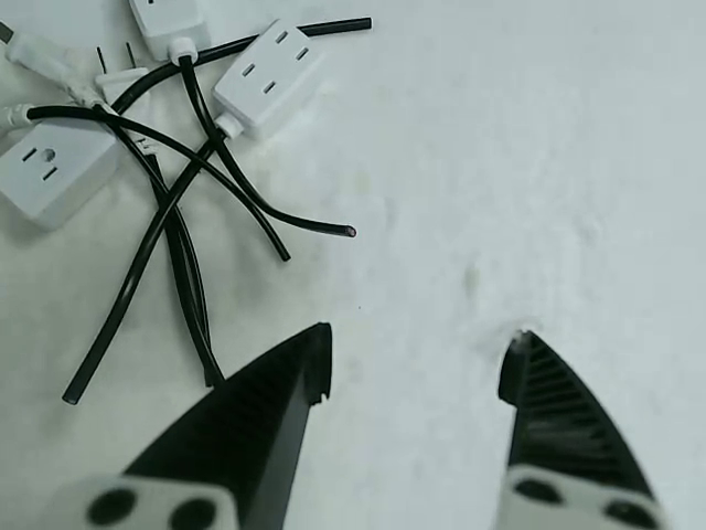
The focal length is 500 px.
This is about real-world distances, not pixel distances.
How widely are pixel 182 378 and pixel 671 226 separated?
22.9 cm

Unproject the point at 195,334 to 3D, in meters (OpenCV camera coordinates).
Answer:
(-0.062, 0.031, 0.206)

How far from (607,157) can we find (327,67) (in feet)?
0.46

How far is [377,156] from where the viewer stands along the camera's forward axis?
9.11 inches

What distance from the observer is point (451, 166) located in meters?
0.23

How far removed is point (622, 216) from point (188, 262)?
7.78 inches

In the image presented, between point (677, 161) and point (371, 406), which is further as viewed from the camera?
point (677, 161)

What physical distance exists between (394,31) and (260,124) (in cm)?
8.0

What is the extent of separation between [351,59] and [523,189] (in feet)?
0.33

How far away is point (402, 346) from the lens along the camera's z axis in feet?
0.71

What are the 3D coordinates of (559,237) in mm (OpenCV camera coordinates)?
(97, -9, 229)

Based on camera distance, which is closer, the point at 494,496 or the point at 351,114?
the point at 494,496

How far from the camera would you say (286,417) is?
98 mm

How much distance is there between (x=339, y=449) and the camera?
0.21m

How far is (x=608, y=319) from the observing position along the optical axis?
8.81 inches

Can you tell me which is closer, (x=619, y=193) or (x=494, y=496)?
(x=494, y=496)

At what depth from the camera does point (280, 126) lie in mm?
230

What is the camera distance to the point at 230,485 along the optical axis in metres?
0.08

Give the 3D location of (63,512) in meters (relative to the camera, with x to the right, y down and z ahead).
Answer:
(-0.040, 0.036, 0.070)

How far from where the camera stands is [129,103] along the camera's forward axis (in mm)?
220

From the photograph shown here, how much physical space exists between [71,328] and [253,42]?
0.15 metres
